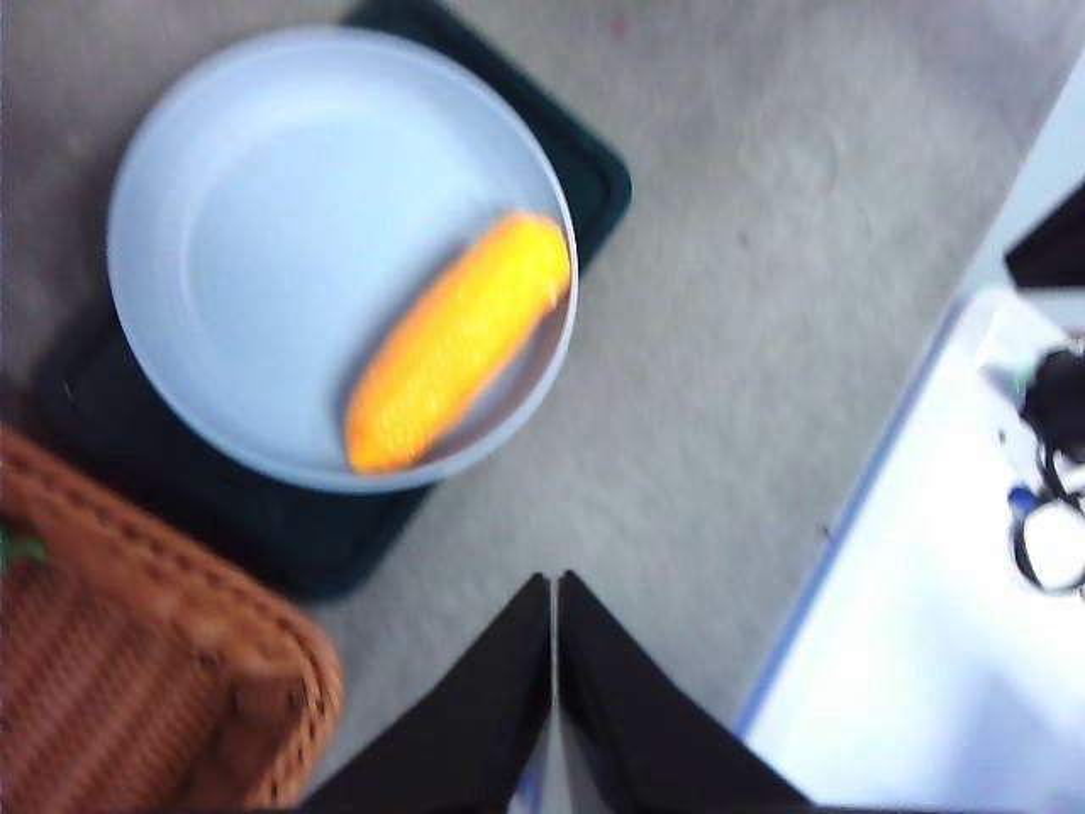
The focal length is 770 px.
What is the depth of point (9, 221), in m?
0.341
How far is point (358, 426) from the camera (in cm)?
33.6
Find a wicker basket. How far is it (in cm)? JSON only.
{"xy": [166, 682], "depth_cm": 32.2}
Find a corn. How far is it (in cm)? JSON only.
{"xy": [468, 323], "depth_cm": 34.3}
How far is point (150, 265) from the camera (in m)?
0.339
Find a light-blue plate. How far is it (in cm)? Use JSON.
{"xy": [302, 182], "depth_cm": 37.4}
